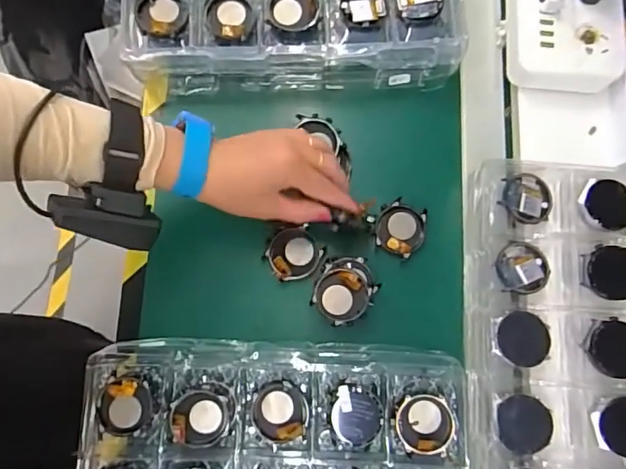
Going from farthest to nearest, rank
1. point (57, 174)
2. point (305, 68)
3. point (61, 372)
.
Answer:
point (61, 372) → point (305, 68) → point (57, 174)

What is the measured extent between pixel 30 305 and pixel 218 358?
21.74 inches

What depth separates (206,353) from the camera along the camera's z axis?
412 millimetres

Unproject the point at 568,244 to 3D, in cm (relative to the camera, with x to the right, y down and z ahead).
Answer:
(21.6, 0.8, 41.7)

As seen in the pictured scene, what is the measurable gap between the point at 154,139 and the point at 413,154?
0.924 ft

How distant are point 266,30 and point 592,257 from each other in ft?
1.125

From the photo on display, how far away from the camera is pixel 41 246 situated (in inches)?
47.46

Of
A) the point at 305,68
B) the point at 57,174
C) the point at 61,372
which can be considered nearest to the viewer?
the point at 57,174

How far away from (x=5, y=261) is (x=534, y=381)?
3.939 feet

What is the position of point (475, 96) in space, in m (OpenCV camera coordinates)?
(0.150, -0.127, 0.455)

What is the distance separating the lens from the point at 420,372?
0.398 meters

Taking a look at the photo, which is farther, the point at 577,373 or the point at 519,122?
the point at 519,122

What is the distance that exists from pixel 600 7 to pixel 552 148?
129 millimetres

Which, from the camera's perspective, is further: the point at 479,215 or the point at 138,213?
the point at 479,215

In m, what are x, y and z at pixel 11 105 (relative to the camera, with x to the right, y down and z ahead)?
(-0.180, -0.077, 0.296)

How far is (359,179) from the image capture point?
21.17 inches

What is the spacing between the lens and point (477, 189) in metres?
0.421

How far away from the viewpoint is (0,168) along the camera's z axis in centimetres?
30.4

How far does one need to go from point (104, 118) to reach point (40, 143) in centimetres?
4.3

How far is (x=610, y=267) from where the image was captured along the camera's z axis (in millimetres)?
406

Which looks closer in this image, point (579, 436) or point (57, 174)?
point (57, 174)

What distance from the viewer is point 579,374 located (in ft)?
1.301

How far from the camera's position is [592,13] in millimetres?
439
